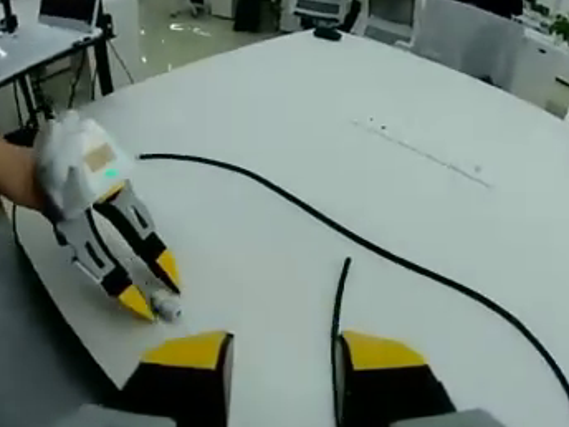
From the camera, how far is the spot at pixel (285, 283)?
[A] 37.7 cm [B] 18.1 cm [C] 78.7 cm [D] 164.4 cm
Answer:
A
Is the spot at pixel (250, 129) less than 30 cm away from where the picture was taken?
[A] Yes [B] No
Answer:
B
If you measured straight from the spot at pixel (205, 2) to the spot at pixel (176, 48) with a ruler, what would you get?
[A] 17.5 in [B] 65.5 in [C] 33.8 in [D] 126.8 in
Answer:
B
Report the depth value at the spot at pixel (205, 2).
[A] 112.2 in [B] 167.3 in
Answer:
B
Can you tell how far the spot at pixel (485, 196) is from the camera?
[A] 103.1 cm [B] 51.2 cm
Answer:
B
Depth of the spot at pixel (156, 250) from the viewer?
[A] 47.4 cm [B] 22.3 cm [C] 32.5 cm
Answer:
C
